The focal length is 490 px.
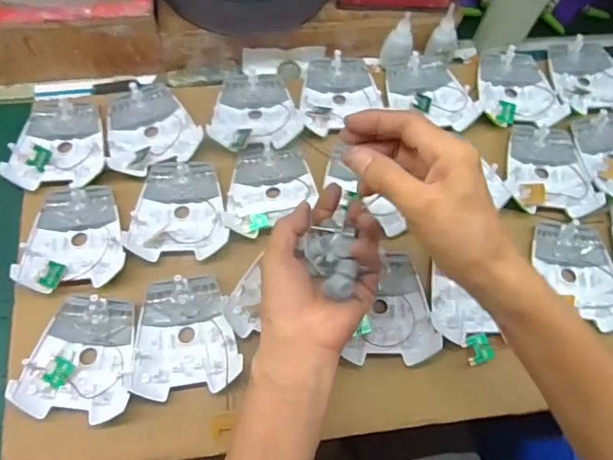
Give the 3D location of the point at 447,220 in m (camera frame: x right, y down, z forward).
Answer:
(0.088, -0.006, 0.309)

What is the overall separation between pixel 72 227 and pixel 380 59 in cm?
40.2

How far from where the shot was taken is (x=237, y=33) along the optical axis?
0.563 m

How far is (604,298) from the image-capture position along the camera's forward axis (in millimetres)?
489

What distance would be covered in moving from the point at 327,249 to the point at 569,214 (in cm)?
29.4

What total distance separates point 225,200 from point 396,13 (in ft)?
0.960

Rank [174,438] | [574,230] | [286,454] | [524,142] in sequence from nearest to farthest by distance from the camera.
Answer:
[286,454], [174,438], [574,230], [524,142]

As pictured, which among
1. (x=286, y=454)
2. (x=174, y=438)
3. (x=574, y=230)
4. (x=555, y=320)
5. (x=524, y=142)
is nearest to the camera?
(x=555, y=320)

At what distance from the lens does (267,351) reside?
0.362m

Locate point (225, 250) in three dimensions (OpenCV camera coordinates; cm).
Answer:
(-8.1, 2.1, 49.4)

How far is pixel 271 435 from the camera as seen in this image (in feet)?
1.147

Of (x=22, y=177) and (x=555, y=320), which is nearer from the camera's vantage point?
(x=555, y=320)

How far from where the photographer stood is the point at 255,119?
1.863ft

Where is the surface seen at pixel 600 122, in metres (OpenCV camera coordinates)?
(0.337, -0.123, 0.567)

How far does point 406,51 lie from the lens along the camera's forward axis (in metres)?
0.581

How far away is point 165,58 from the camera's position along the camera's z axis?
0.573 meters

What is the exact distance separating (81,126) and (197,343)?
0.284 m

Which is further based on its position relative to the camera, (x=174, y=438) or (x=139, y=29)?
(x=139, y=29)

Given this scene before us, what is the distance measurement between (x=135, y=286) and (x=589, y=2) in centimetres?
67.3

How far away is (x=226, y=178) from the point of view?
1.722ft

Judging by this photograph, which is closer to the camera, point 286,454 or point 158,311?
point 286,454

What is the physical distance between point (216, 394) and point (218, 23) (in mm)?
392

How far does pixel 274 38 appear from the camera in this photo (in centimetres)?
57.4
